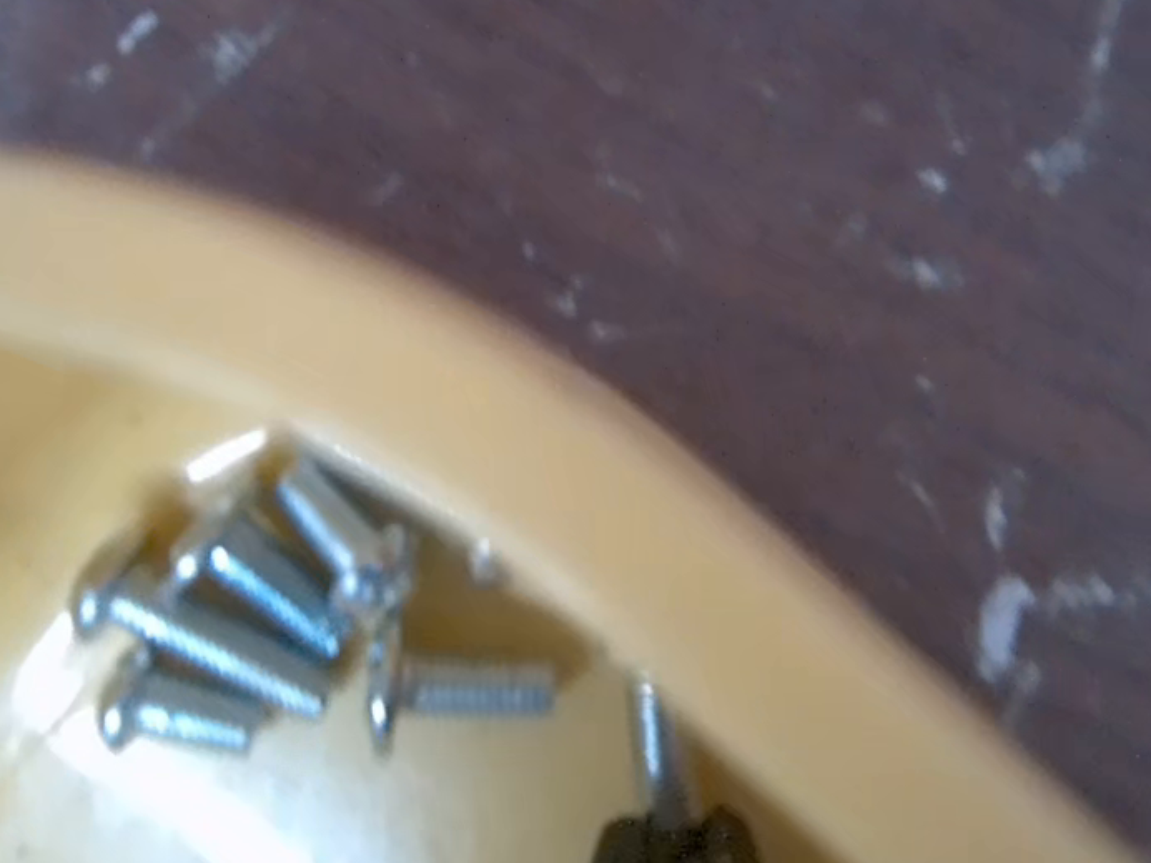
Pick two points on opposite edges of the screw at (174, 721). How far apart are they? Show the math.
Real span ~ 1.3 cm
Opposite edges: (105, 689), (240, 753)
Span in the image = sqrt((240 - 105)**2 + (753 - 689)**2) = 149 px
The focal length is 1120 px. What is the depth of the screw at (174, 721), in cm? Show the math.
Depth = focal length * real span / span in the image = 1120 * 1.3 / 149 = 9.8 cm
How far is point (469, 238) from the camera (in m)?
0.101
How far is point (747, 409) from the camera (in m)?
0.101
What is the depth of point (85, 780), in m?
0.103
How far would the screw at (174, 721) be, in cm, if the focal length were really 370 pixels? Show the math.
Depth = focal length * real span / span in the image = 370 * 1.3 / 149 = 3.2 cm
